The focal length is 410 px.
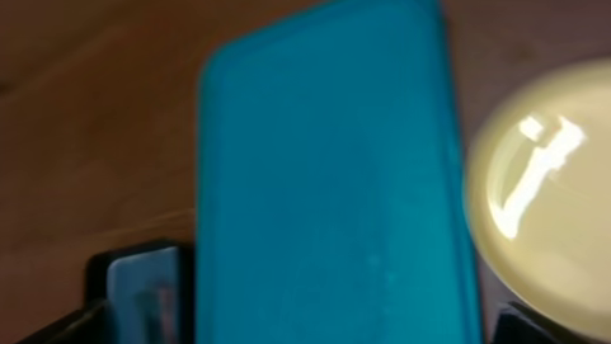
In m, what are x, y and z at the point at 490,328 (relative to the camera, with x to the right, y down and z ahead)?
(0.037, 0.031, 0.082)

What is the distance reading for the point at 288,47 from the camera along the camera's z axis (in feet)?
1.516

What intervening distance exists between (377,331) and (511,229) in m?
0.142

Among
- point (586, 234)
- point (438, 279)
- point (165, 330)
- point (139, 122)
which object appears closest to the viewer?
point (586, 234)

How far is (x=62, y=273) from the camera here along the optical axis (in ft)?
2.125

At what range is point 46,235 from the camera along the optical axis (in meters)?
0.693

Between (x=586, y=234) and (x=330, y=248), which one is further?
(x=330, y=248)

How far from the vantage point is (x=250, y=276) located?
17.47 inches

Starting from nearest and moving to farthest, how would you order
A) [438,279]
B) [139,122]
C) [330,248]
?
[438,279], [330,248], [139,122]

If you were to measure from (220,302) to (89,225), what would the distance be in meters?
0.297

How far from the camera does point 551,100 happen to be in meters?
0.303

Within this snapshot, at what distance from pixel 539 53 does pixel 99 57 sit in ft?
2.138

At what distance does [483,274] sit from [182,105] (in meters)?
0.418

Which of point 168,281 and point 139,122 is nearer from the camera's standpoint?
point 168,281

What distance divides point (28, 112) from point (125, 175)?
14.67 inches

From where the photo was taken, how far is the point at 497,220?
12.58 inches

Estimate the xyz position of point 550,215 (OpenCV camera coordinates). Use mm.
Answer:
(181, 32, 303)

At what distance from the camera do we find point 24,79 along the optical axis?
83.4cm

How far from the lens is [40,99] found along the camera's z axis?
2.574 feet

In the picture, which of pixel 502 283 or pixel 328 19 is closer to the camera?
pixel 502 283

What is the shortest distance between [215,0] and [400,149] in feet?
1.123

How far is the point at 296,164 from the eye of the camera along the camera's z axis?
1.420ft

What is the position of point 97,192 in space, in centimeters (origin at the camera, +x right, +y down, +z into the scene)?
(-32.1, 3.1, 63.0)
